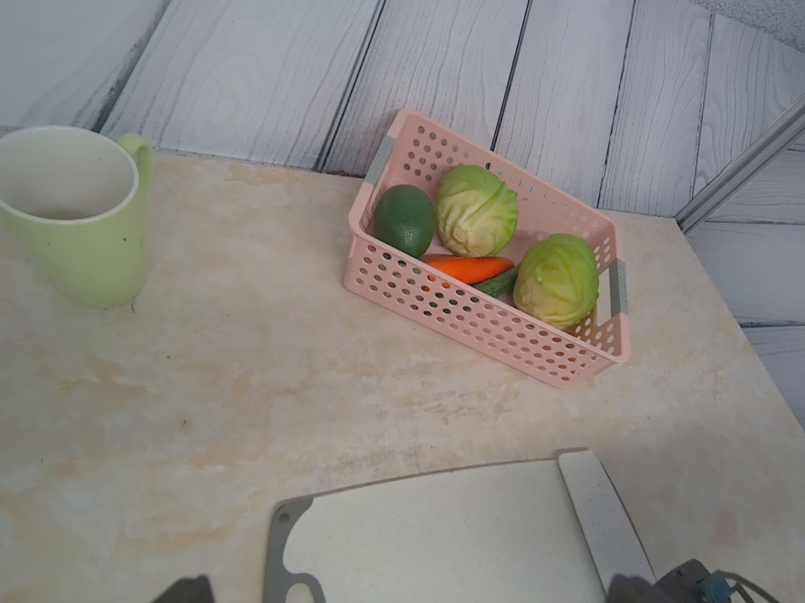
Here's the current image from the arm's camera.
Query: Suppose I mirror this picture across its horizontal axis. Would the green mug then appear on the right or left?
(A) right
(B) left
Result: (B)
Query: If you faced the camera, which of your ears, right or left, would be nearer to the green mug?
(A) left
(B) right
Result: (B)
